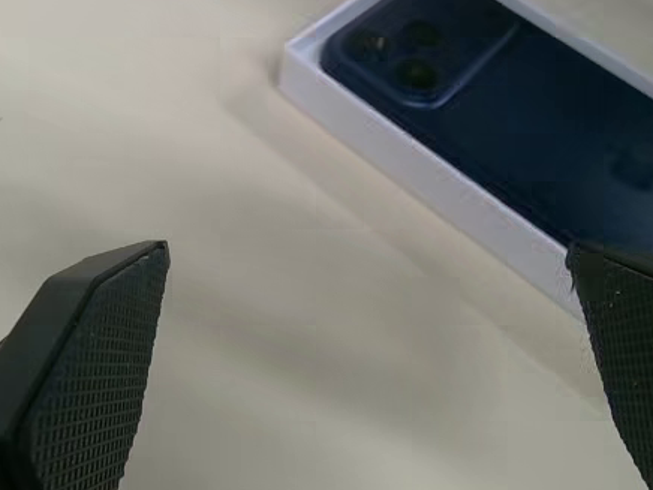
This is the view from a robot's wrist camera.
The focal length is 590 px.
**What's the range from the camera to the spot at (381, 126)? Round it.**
Estimated at 17 cm.

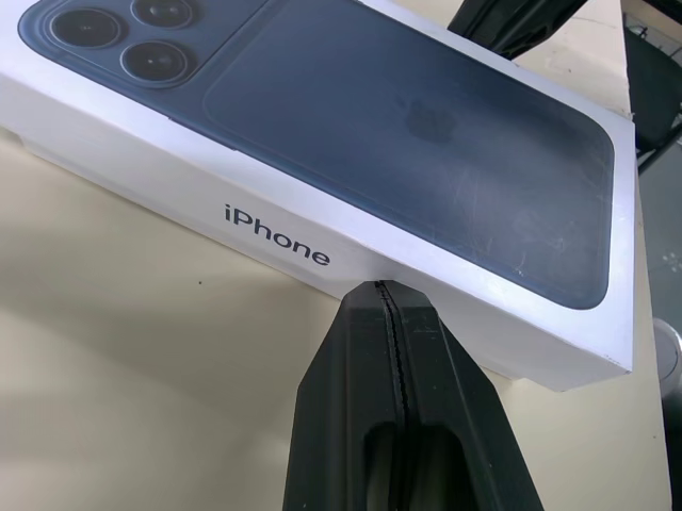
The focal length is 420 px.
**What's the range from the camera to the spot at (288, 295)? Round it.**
Estimated at 12 cm.

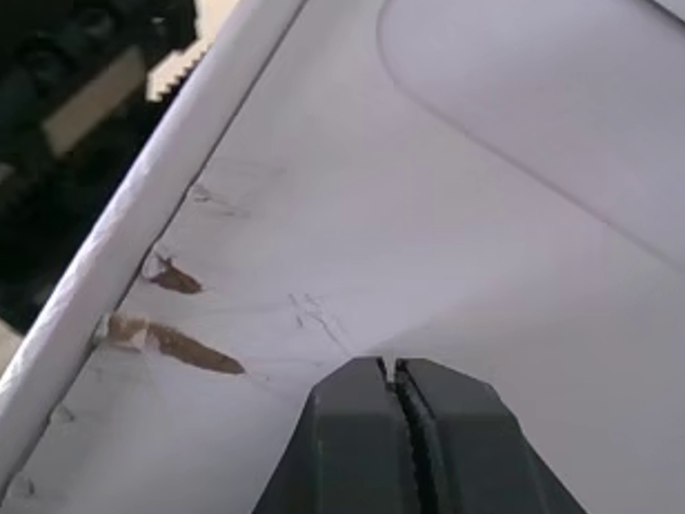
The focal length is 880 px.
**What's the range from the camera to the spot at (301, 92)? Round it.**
Estimated at 11 cm.

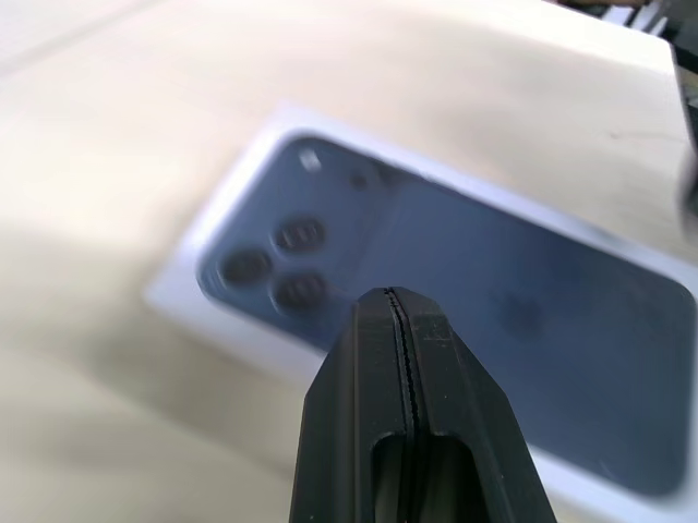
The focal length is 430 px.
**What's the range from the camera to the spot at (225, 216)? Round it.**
Estimated at 15 cm.

